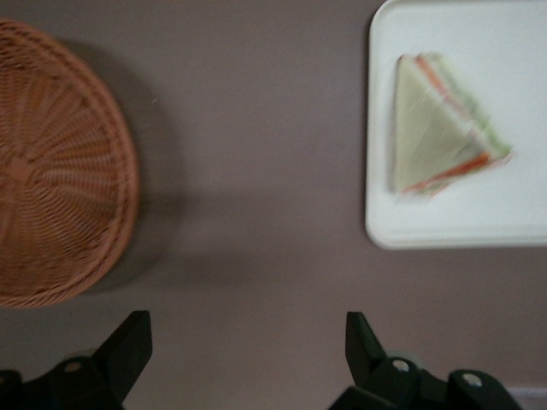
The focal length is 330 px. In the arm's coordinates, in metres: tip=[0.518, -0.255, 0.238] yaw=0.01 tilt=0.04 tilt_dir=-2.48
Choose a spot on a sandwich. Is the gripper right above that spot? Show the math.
Sandwich: at (447, 140)
Going straight down, the gripper lands at: (270, 217)
Error right in the picture ≈ 0.183 m
Error up in the picture ≈ 0.087 m
Picture right, in the arm's axes = (cos(yaw), sin(yaw)) = (cos(0.01), sin(0.01)) = (1.000, 0.010)
Picture up, in the arm's axes = (-sin(yaw), cos(yaw)) = (-0.010, 1.000)
Move = error right * picture right + error up * picture up = 0.183 * (1.000, 0.010) + 0.087 * (-0.010, 1.000) = (0.182, 0.089) m
Target = tip + move = (0.518, -0.255) + (0.182, 0.089) = (0.700, -0.166) m
Distance to move = sqrt(0.182^2 + 0.089^2) = 0.203 m
Lined up (within 0.02 m)? 0.203 >= 0.02, so no
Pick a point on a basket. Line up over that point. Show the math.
Basket: at (69, 170)
Going straight down, the gripper lands at: (270, 217)
Error right in the picture ≈ -0.226 m
Error up in the picture ≈ 0.057 m
Picture right, in the arm's axes = (cos(yaw), sin(yaw)) = (cos(0.01), sin(0.01)) = (1.000, 0.010)
Picture up, in the arm's axes = (-sin(yaw), cos(yaw)) = (-0.010, 1.000)
Move = error right * picture right + error up * picture up = -0.226 * (1.000, 0.010) + 0.057 * (-0.010, 1.000) = (-0.227, 0.055) m
Target = tip + move = (0.518, -0.255) + (-0.227, 0.055) = (0.291, -0.200) m
Distance to move = sqrt((-0.227)^2 + 0.055^2) = 0.234 m
Already lined up (within 0.02 m)? 0.234 >= 0.02, so no
